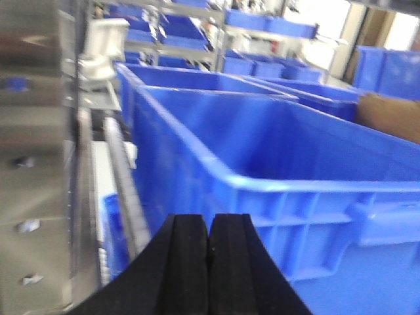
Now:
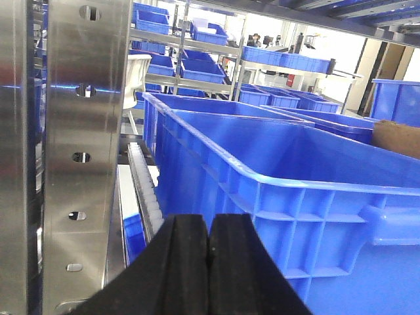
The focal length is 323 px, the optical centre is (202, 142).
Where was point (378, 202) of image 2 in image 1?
[366, 199]
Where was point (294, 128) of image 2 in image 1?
[277, 105]
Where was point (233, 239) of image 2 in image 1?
on the gripper
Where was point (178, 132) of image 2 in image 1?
[152, 114]
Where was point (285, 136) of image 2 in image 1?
[267, 112]
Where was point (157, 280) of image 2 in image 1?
on the gripper
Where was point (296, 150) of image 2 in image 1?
[279, 126]
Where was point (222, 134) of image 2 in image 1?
[201, 111]
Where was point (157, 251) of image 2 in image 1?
on the gripper
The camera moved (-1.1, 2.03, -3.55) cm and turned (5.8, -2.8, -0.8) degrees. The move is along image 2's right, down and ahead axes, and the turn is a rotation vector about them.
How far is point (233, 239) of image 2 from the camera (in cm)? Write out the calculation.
Match in image 1: it moves with the camera, so can't triangulate
Estimated depth ≈ 9.5 cm
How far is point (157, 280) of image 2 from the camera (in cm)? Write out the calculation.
Match in image 1: it moves with the camera, so can't triangulate
Estimated depth ≈ 7.6 cm
